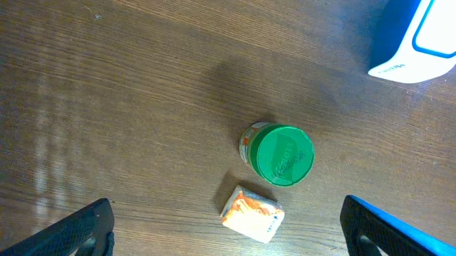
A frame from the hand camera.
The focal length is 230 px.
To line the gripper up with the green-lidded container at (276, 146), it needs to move 2.0 inches right.
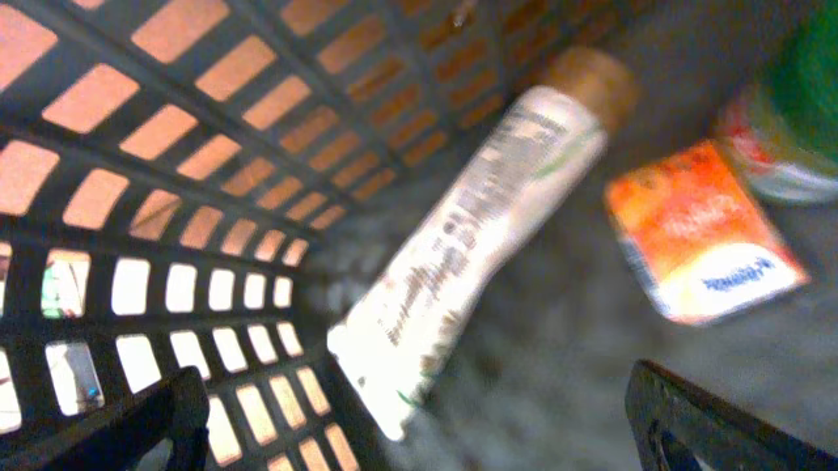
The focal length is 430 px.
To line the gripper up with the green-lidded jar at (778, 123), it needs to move 5.5 inches right.
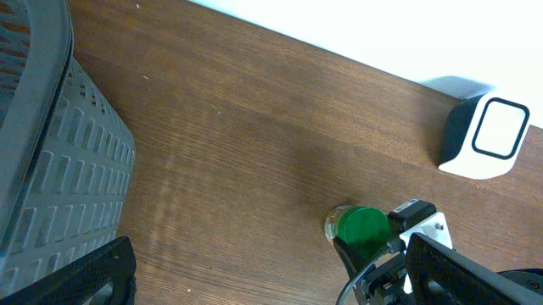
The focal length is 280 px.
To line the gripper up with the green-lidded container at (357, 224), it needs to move 4.3 inches right.
